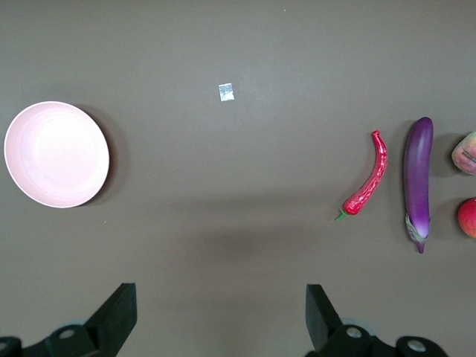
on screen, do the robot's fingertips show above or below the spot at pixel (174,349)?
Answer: Above.
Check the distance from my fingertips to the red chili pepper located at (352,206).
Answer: 42.1 centimeters.
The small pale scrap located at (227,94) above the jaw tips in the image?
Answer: Yes.
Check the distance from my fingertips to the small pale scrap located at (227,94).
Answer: 42.2 centimeters.
